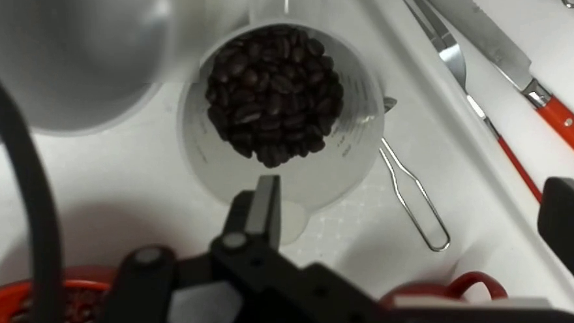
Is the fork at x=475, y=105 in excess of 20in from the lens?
No

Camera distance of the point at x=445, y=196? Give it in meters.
0.303m

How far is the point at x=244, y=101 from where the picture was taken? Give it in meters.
0.233m

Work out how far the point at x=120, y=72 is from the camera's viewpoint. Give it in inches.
10.0in

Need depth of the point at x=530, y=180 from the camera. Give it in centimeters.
29.9cm

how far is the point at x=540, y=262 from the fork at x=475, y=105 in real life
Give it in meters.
0.129m

